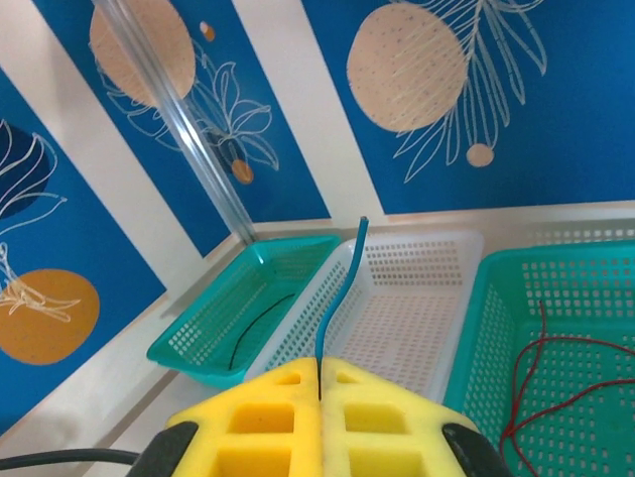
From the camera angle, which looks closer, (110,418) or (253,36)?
(253,36)

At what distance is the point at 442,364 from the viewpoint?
0.425m

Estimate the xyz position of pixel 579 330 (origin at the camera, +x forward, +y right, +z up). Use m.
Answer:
(0.504, 0.334, -0.117)

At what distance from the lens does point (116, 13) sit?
738 mm

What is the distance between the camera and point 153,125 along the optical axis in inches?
32.30

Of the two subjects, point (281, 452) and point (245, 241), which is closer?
point (281, 452)

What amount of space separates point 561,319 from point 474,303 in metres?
0.141

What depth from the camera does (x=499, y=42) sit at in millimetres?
459

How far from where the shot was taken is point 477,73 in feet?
1.612

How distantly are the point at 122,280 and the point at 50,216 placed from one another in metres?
0.172

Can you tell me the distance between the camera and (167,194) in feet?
2.771

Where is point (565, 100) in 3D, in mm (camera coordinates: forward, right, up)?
(457, 288, 160)

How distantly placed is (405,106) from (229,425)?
56.9 cm

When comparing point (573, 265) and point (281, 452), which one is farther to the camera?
point (573, 265)

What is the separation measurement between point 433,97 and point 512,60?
0.106 m

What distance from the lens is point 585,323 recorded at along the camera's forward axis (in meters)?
0.505

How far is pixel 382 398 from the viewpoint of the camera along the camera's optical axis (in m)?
0.073
